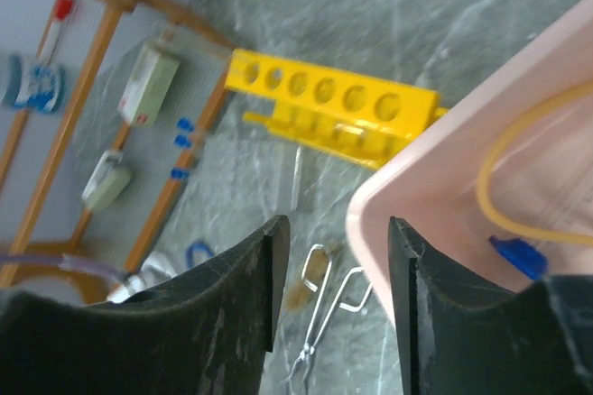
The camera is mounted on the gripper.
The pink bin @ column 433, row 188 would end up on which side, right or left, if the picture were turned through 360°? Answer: right
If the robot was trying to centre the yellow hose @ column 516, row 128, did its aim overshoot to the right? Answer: no
